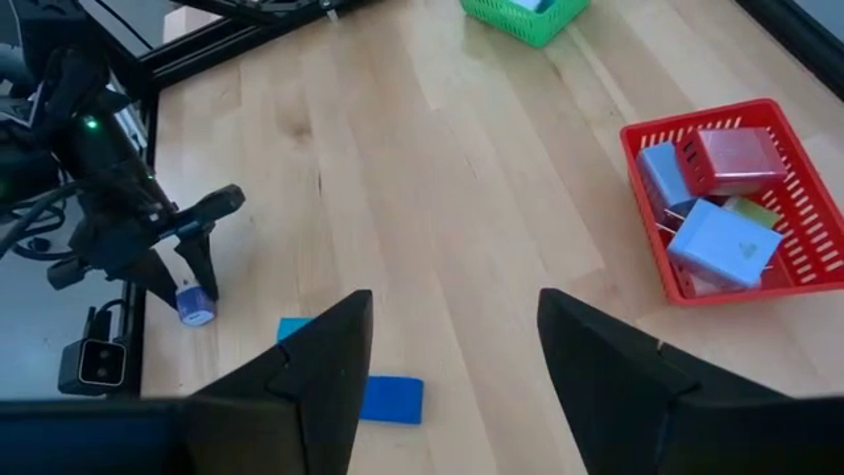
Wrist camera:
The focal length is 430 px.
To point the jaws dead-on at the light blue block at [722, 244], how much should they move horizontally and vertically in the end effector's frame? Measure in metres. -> 0.195 m right; 0.052 m down
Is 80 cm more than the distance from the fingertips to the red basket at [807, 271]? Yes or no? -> Yes
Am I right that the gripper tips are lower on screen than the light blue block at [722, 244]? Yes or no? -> Yes
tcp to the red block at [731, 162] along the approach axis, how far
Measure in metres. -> 0.205 m
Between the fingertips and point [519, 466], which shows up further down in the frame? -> Point [519, 466]
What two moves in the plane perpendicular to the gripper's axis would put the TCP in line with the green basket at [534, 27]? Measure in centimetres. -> 11.0 cm right; 10.5 cm up
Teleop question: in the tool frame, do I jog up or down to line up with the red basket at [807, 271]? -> Down
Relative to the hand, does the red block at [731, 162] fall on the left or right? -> Right
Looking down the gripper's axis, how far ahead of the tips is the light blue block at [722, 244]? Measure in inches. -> 6.9 in
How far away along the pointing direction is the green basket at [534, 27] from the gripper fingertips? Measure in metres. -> 0.408 m
